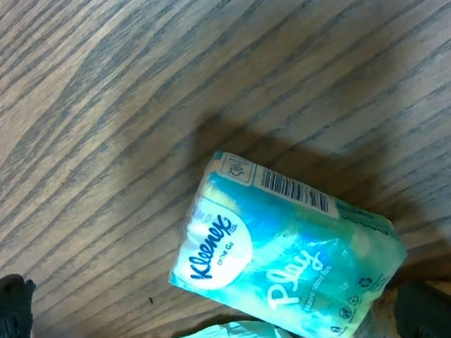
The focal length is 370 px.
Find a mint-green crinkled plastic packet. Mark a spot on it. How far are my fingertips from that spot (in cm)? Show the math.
Where the fingertips would meet: pixel (221, 296), depth: about 9.5 cm
Mint-green crinkled plastic packet: pixel (289, 255), depth: about 12.7 cm
Forward = object depth - fingertip depth = 12.7 - 9.5 = 3.2 cm
Right of the fingertips: about 2.4 cm
Down from the fingertips: about -0.2 cm
Straight-line distance = sqrt(forward^2 + right^2 + down^2) = sqrt(3.2^2 + 2.4^2 + (-0.2)^2) = 4.0 cm
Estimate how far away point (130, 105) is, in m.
0.145
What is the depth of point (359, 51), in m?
0.124
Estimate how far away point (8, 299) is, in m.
0.085
